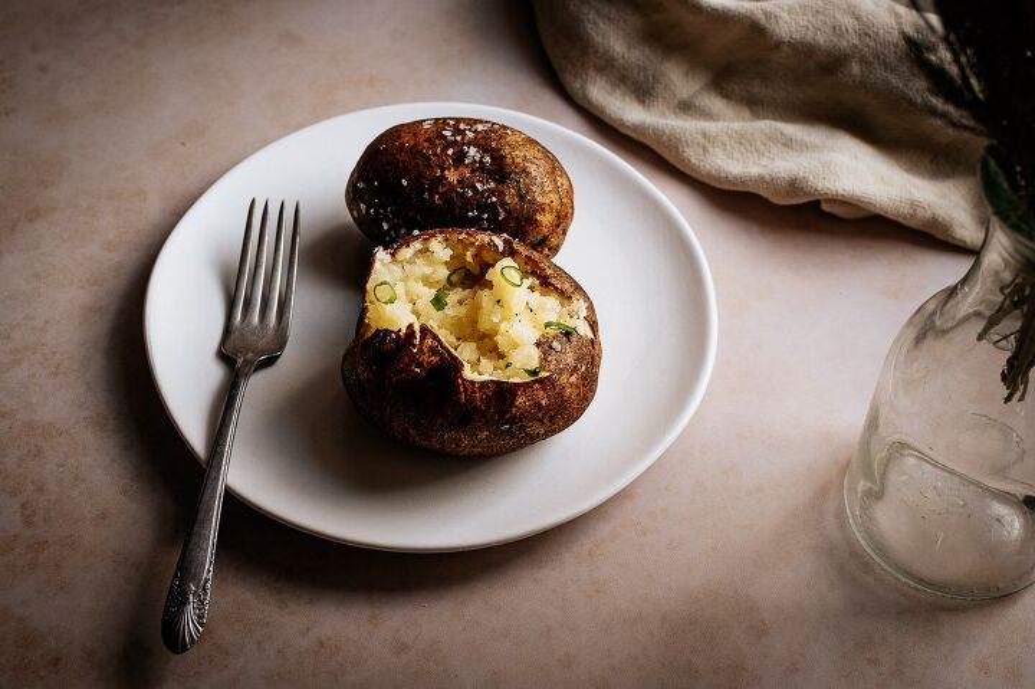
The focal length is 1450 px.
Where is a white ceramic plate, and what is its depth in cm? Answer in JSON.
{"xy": [314, 402], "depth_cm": 55.3}
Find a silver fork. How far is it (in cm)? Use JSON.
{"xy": [243, 350], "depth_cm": 56.4}
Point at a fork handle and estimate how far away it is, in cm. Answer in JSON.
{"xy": [204, 530], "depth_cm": 49.6}
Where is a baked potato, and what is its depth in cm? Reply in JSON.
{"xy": [472, 344], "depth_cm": 53.3}
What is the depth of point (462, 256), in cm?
55.4
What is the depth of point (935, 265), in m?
0.658
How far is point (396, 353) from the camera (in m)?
0.511
